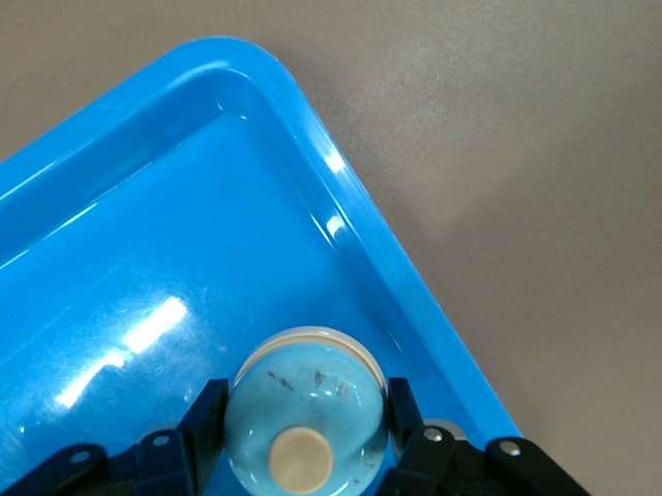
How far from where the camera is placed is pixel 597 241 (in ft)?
0.66

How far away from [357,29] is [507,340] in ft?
0.57

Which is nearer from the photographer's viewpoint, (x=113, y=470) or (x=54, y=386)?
(x=113, y=470)

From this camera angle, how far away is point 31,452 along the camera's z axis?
20.1 cm

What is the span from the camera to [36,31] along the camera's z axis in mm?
196

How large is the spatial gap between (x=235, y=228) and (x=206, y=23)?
0.336ft

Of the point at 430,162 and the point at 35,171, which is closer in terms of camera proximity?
the point at 35,171

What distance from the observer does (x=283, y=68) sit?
6.50 inches

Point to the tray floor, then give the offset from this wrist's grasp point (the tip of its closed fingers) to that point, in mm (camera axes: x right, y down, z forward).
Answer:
(155, 258), offset (-77, -55, 34)

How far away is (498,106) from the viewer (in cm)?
19.8

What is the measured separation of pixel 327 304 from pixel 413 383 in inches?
2.34

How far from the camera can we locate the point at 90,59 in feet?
0.64

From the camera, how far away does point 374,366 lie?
14.4 centimetres

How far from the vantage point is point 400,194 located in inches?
7.85

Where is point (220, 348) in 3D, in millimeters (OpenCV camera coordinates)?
(-56, 50, 200)

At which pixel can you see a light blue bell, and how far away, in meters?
[306,414], 0.124 meters

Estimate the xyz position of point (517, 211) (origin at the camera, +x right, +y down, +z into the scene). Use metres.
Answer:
(0.093, -0.019, 0.200)

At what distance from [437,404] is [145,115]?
19.1 cm
